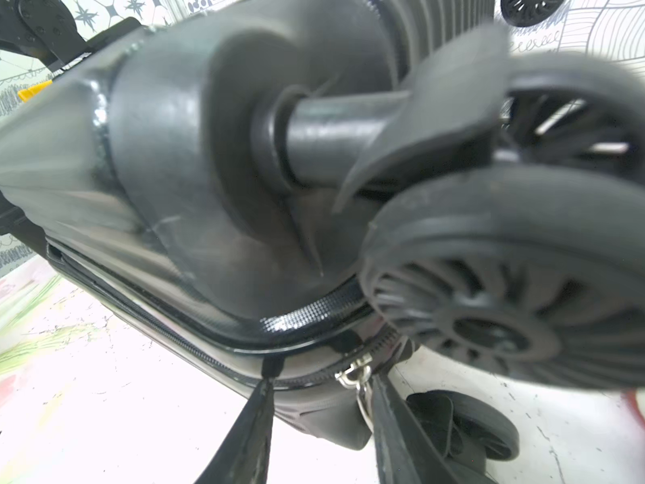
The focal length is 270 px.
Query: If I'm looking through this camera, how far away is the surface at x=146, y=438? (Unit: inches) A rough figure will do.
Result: 9 in
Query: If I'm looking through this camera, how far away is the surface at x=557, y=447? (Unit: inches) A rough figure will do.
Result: 6 in
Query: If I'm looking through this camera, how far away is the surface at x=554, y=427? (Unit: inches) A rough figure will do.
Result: 7 in
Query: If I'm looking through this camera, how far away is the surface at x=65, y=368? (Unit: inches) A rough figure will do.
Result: 12 in
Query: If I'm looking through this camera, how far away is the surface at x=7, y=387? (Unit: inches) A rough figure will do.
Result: 12 in
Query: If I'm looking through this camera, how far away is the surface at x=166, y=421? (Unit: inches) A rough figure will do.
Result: 9 in
